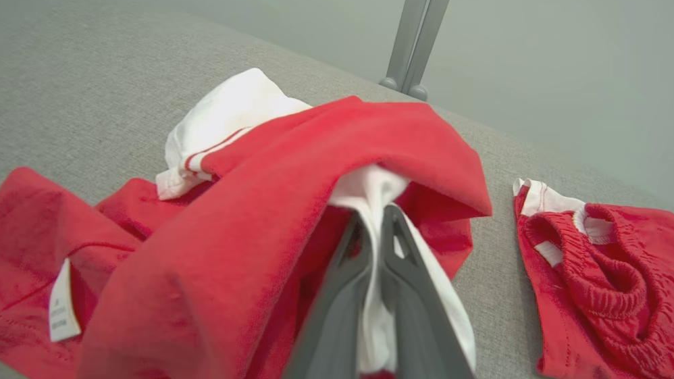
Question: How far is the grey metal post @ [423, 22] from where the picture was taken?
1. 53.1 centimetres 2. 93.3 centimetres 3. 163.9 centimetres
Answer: 1. 53.1 centimetres

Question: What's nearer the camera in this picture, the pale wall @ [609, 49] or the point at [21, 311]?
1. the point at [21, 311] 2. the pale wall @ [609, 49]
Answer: 1. the point at [21, 311]

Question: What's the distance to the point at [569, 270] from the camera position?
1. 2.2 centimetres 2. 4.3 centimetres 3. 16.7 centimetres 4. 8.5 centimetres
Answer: 3. 16.7 centimetres

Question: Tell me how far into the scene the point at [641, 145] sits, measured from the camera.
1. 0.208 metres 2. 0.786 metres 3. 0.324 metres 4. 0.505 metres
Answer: 4. 0.505 metres

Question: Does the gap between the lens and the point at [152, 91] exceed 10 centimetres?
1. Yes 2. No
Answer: 1. Yes

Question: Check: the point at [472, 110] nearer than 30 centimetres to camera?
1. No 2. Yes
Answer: 1. No

